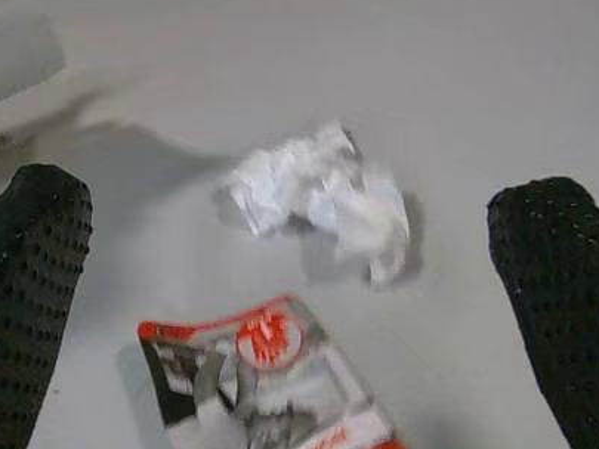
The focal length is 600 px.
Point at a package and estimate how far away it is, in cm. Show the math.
Pixel: (275, 427)
Opposite edges: (168, 435), (372, 397)
Span in the image = sqrt((372 - 168)**2 + (435 - 397)**2) = 208 px
Actual span ~ 6.5 cm
Depth = focal length * actual span / span in the image = 600 * 6.5 / 208 = 18.8 cm
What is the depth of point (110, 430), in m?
0.195
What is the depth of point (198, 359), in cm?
20.8
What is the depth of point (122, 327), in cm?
22.9
